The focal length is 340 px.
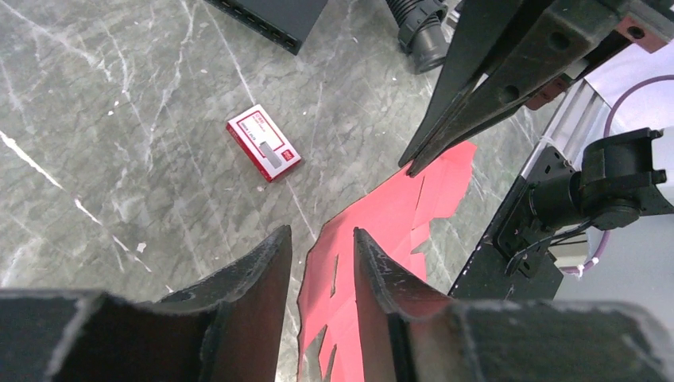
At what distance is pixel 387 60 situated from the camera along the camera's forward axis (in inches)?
17.06

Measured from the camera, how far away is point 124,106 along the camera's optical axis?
0.998ft

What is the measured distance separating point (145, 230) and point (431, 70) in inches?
15.25

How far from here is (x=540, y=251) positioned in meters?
0.434

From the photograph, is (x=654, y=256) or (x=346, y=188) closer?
(x=346, y=188)

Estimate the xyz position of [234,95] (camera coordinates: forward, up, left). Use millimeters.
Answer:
(346, 99, 102)

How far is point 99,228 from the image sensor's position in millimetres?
274

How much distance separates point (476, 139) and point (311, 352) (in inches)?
13.13

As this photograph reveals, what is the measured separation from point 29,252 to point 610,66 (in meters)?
0.787

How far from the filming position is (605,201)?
34.6cm

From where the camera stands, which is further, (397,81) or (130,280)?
(397,81)

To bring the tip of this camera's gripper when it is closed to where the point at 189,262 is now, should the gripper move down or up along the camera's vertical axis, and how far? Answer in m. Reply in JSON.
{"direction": "down", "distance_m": 0.041}

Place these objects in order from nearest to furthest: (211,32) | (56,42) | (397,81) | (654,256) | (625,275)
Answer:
(56,42) → (211,32) → (397,81) → (625,275) → (654,256)

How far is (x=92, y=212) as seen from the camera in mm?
275

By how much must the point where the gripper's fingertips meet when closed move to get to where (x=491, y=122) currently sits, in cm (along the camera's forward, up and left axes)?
(6.2, 6.1, -10.2)

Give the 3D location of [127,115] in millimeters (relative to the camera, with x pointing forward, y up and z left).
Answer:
(303, 69, 186)

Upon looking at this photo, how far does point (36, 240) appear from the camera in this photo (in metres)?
0.257

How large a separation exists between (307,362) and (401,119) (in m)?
0.285

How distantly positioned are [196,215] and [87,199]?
0.084 m

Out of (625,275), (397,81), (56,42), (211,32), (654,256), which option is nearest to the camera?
(56,42)

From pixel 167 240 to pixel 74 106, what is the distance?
0.140m

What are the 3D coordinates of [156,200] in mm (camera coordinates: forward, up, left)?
(295, -7, 155)

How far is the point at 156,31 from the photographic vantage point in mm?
333

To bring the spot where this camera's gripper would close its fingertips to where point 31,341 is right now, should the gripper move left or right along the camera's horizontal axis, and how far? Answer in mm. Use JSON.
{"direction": "left", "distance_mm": 22}

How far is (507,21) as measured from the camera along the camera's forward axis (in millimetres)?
134

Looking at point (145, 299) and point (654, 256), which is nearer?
point (145, 299)

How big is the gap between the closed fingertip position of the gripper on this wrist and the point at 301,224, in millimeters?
190
